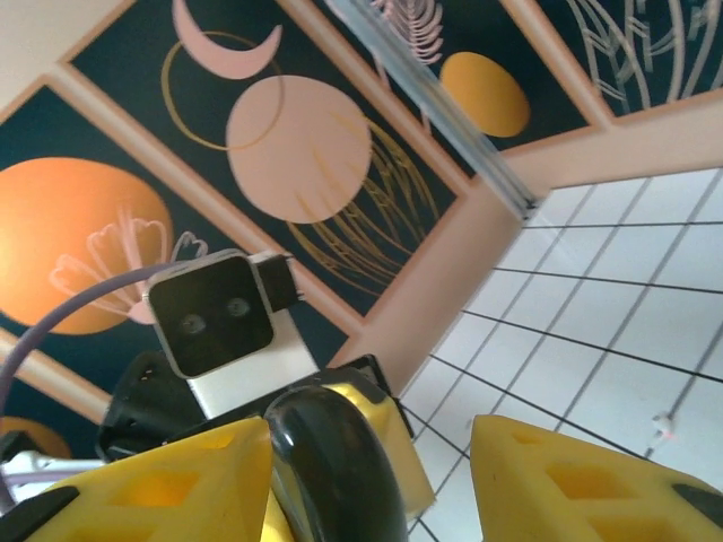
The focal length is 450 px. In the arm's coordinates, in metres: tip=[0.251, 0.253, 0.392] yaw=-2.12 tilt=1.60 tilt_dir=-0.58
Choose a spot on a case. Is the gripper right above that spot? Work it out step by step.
Case: pixel (329, 475)
Where the gripper would land: (371, 440)
Offset right in the picture ~ -0.008 m
Offset up in the picture ~ -0.007 m
Picture right, in the arm's axes = (cos(yaw), sin(yaw)) = (cos(-2.12), sin(-2.12)) = (-0.522, -0.853)
Picture up, in the arm's axes = (-sin(yaw), cos(yaw)) = (0.853, -0.522)
Move = offset right * picture right + offset up * picture up = -0.008 * (-0.522, -0.853) + (-0.007) * (0.853, -0.522) = (-0.002, 0.010) m
Goal = tip + move = (0.251, 0.253) + (-0.002, 0.010) = (0.249, 0.263) m
Distance to move = sqrt((-0.002)**2 + 0.010**2) = 0.010 m
Lined up (within 0.02 m)? 0.010 < 0.02, so yes
